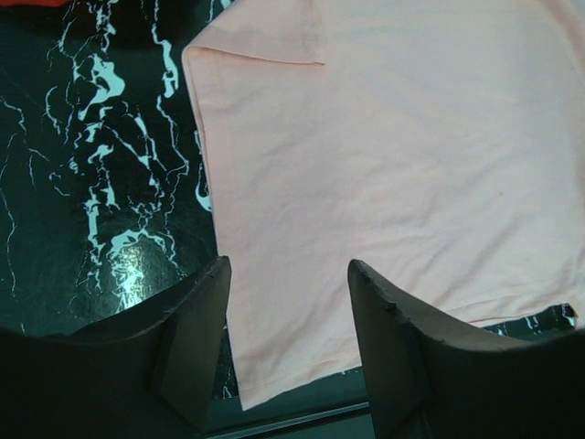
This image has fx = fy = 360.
**Question:** As seen in the photo, which lies farther from the camera: the spot at pixel (139,352) or the spot at pixel (526,127)?
**Answer:** The spot at pixel (526,127)

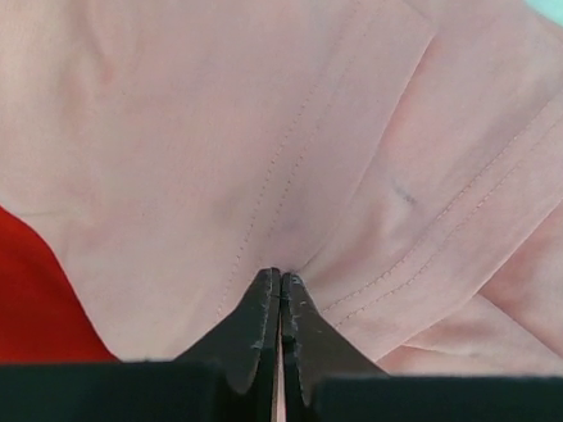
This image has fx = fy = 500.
**Question:** As seen in the photo, which lies farther from the camera: the spot at pixel (446,173) or the spot at pixel (266,295)?
**Answer:** The spot at pixel (446,173)

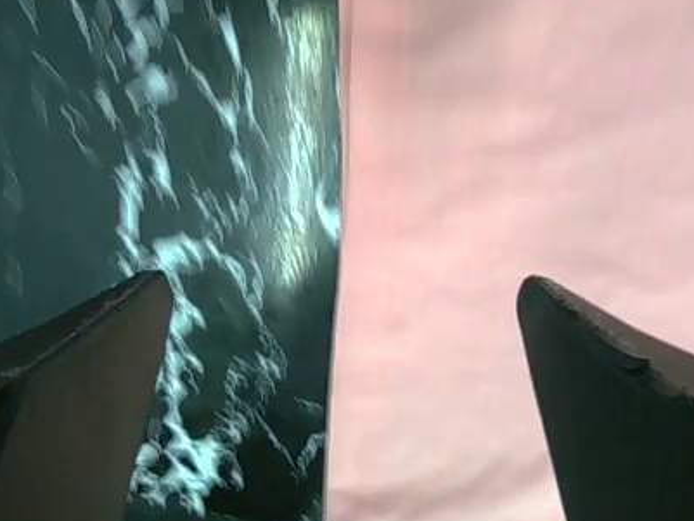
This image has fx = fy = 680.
**Question:** As seen in the photo, which lies farther from the camera: the spot at pixel (364,298) or the spot at pixel (511,19)?
**Answer:** The spot at pixel (364,298)

